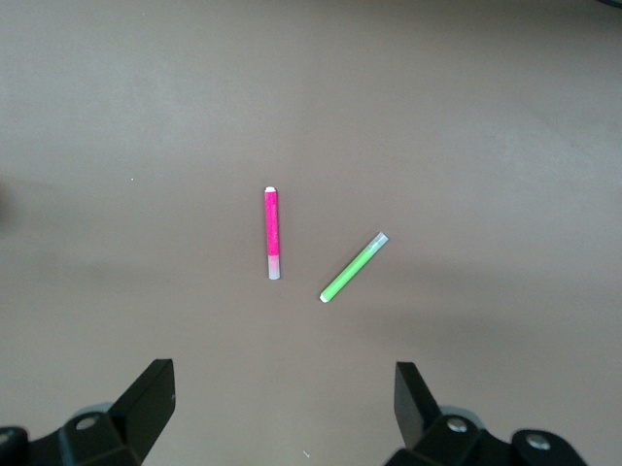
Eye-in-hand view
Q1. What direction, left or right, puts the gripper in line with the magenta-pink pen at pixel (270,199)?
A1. Left.

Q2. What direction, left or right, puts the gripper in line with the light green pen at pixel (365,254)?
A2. Right.

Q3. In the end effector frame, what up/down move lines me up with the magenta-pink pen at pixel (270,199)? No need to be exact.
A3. Up: 7 cm.

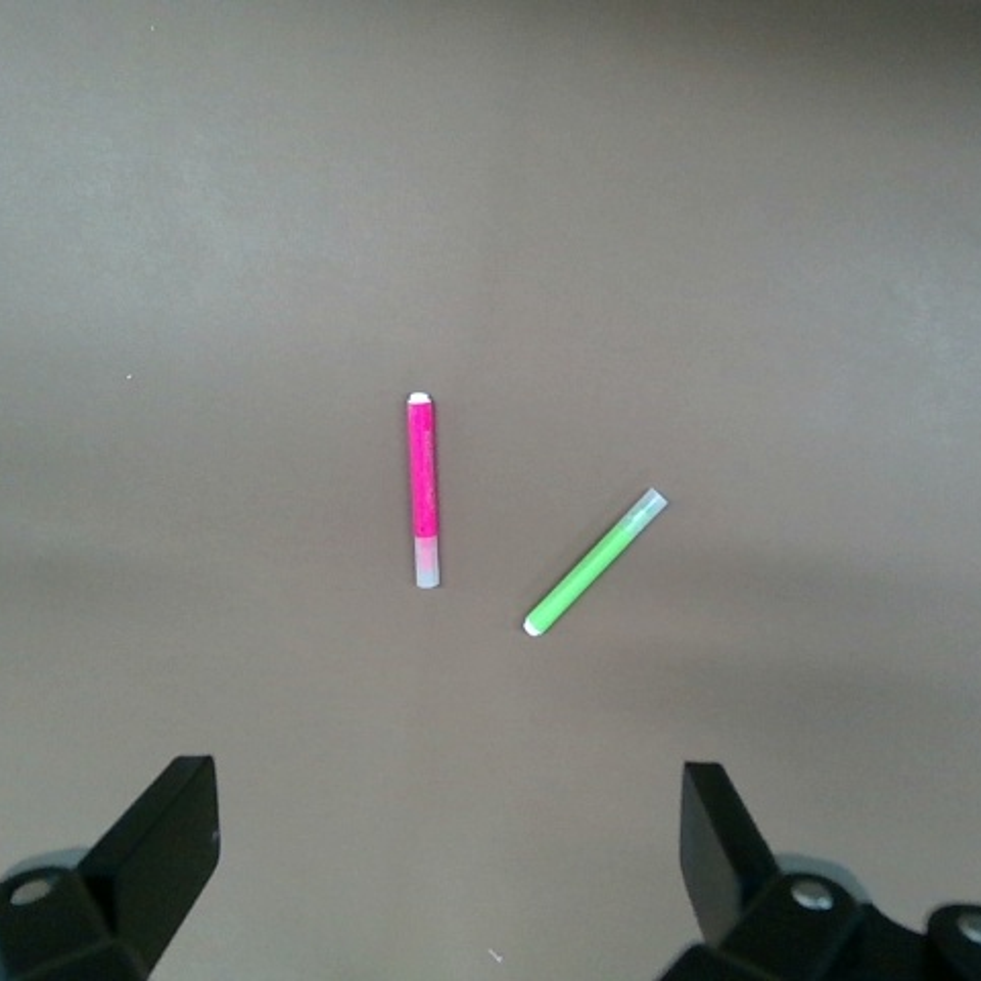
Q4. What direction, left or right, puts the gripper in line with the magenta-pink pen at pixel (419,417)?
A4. Left.

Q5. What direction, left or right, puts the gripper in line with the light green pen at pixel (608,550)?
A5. Right.

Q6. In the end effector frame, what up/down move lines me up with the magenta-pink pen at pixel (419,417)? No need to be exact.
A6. Up: 7 cm.

